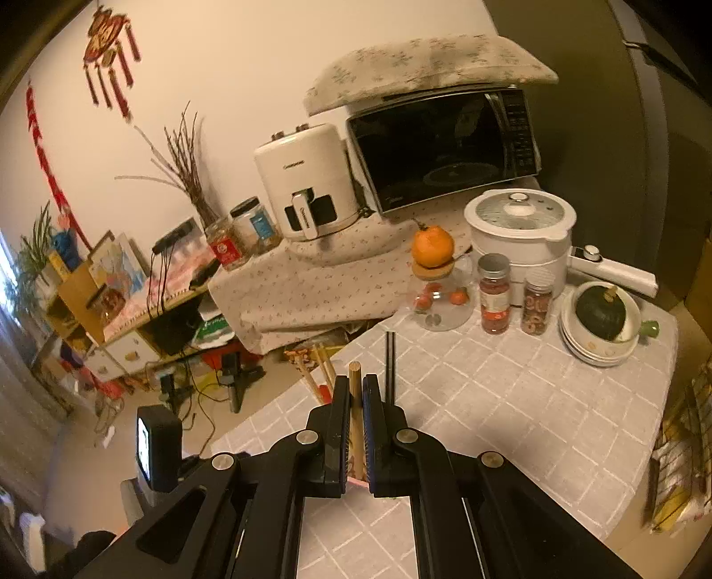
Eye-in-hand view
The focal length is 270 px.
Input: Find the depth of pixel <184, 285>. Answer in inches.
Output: 31.8 inches
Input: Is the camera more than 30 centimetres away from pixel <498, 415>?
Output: Yep
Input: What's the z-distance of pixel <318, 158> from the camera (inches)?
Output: 23.3 inches
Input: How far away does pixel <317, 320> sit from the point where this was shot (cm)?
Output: 81.1 centimetres
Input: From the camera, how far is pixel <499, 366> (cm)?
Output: 42.9 centimetres
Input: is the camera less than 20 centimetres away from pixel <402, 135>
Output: Nope
